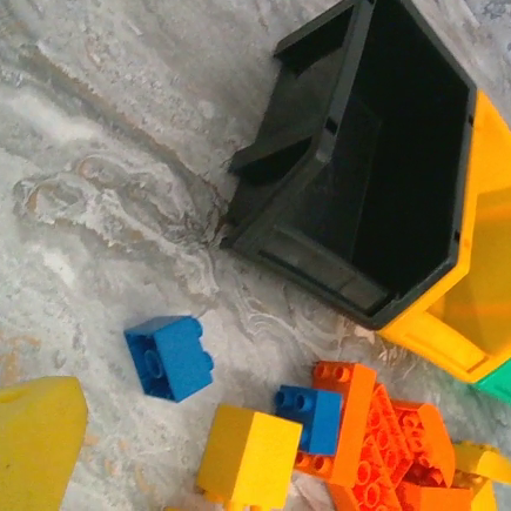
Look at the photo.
Input: If the small blue plastic brick at pixel (173, 363) were nudged slightly to the left in the image, would the gap between it and the yellow lego at pixel (250, 449) in the photo shrink?
Output: no
Input: If you index the photo as a matrix with rows counted from the top, does the yellow lego at pixel (250, 449) sit in a later row than the small blue plastic brick at pixel (173, 363)?
Output: yes
Input: If this photo were rotated 180 degrees, would the black bin at pixel (347, 204) end up right of centre?
Output: no
